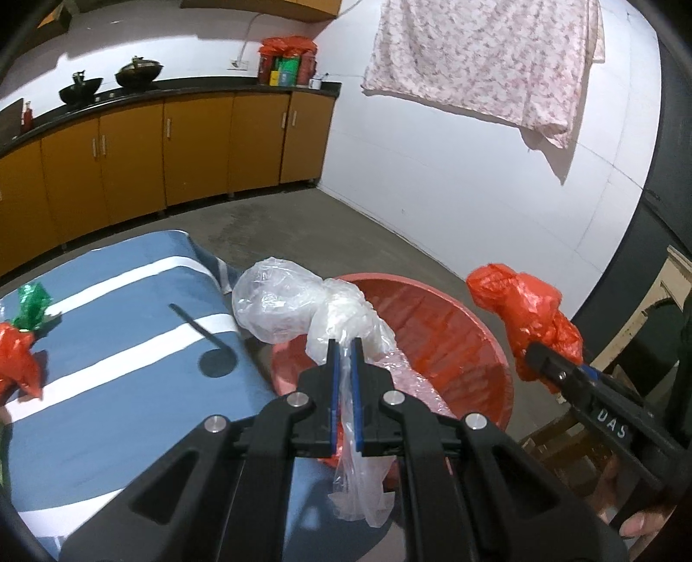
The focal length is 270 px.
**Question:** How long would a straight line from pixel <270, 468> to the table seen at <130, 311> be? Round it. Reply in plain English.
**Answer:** About 28cm.

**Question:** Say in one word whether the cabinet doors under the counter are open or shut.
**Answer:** Shut

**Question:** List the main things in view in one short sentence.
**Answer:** There are clear, red and green plastic bags, a large red tub, a blue and white striped surface, brown cabinets with a dark countertop, two dark pans, some containers, a hanging floral cloth and gripper parts, one marked DAS.

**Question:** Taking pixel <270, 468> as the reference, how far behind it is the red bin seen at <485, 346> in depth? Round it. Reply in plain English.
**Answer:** Just about 26cm.

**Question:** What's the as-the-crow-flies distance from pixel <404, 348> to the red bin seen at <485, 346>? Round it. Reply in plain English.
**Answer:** Roughly 14cm.

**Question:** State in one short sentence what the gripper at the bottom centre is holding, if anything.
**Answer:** The gripper is holding a clear plastic bag.

